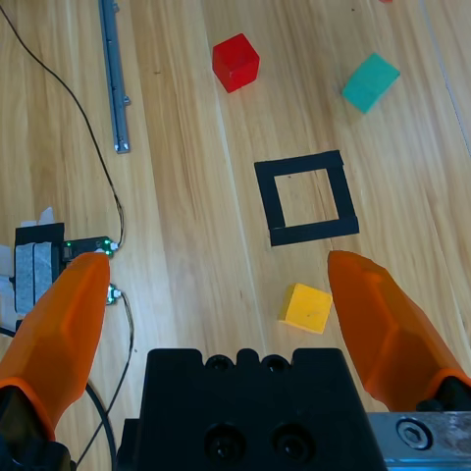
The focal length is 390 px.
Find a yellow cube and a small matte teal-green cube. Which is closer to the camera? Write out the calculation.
Yellow cube: pixel (307, 304), depth ≈ 38.0 cm
Small matte teal-green cube: pixel (375, 78), depth ≈ 42.7 cm
Comparison: 38.0 < 42.7
Closer: yellow cube
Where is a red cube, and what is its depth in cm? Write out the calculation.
Position in the image: (235, 58)
Endpoints: (225, 42), (246, 84)
Size in the image = √((246 - 225)² + (84 - 42)²) = 47 px
Actual size ≈ 5.2 cm
Depth = focal length × actual size / size in the image = 390 × 5.2 / 47 = 43.1 cm
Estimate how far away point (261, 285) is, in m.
0.422
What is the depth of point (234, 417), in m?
0.069
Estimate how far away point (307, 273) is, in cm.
42.5
